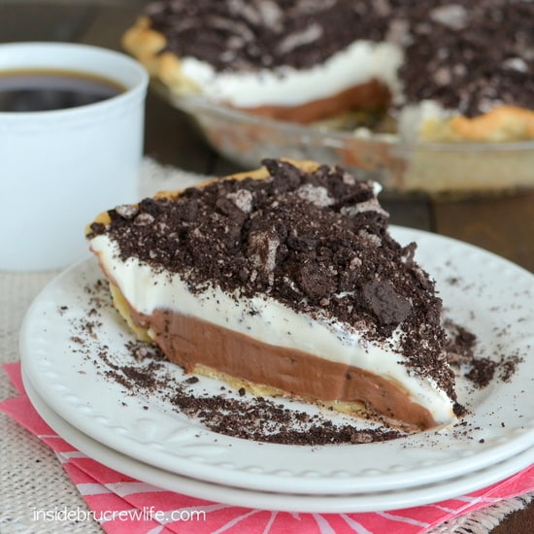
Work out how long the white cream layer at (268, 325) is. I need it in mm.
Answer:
113 mm
